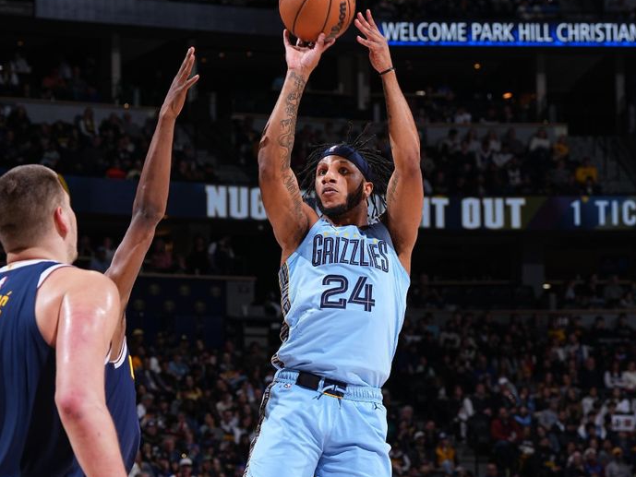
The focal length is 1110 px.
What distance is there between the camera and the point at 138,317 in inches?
901

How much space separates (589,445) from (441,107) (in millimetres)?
13535

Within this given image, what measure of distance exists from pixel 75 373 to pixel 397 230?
3262 millimetres

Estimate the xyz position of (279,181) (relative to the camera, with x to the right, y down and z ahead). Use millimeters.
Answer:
(-200, -295, 5728)

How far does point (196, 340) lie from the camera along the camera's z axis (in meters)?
23.1

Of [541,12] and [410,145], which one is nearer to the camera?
[410,145]

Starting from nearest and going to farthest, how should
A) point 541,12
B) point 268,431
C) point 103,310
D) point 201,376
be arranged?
point 103,310, point 268,431, point 201,376, point 541,12

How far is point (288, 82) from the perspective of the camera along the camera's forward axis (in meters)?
5.80

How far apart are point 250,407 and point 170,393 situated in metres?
1.38

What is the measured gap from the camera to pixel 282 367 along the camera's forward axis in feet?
18.5

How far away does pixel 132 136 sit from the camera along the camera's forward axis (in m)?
25.9

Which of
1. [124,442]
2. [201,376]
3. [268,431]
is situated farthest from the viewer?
[201,376]

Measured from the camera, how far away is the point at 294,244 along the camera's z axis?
19.2ft

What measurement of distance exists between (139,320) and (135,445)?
19.0 metres

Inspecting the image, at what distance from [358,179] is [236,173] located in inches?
827

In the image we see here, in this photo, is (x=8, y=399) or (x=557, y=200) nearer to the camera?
(x=8, y=399)

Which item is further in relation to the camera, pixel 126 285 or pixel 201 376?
pixel 201 376

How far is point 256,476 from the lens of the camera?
5.25 m

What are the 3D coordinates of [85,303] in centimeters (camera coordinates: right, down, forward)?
(-64, 18, 305)

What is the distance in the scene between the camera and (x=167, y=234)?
93.0 feet

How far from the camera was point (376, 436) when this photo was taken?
17.8 ft

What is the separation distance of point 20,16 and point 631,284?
16.7 m

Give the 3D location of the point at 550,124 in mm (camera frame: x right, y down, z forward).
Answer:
(6296, -3098, 30126)
